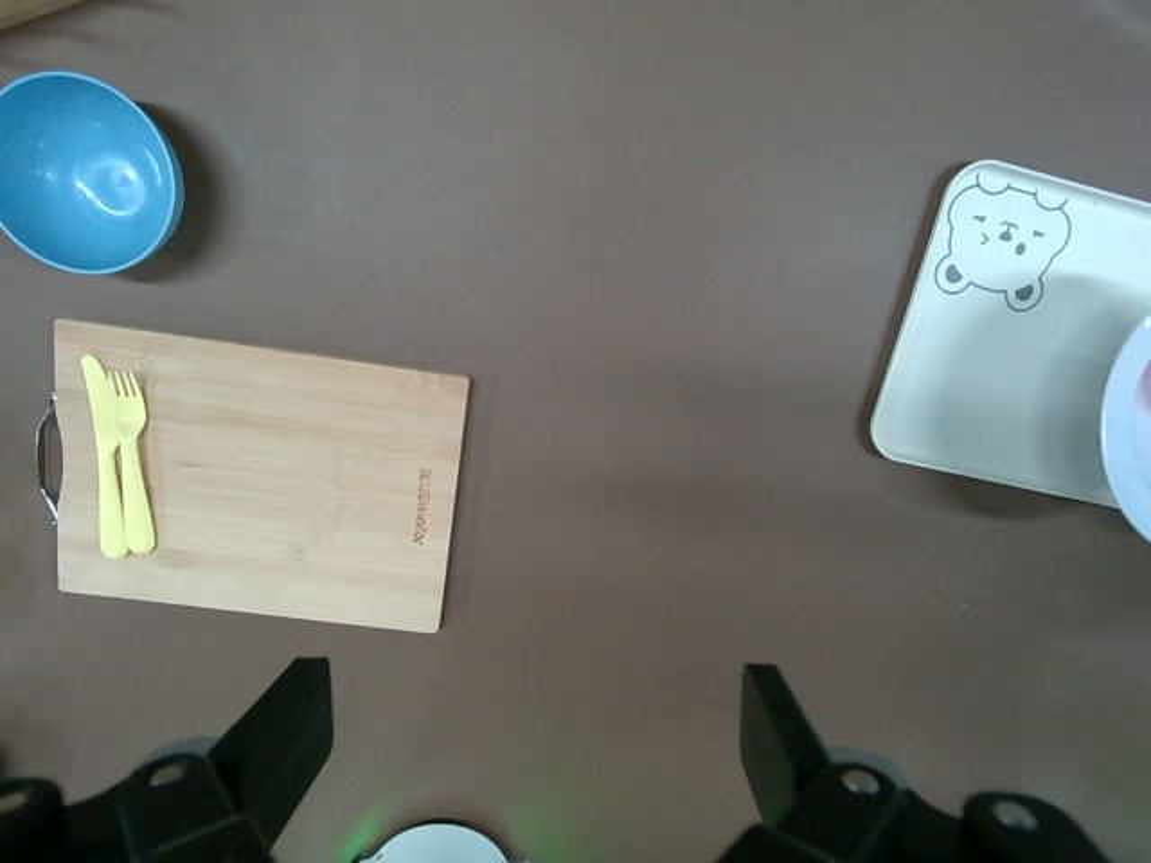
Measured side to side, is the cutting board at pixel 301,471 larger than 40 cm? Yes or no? No
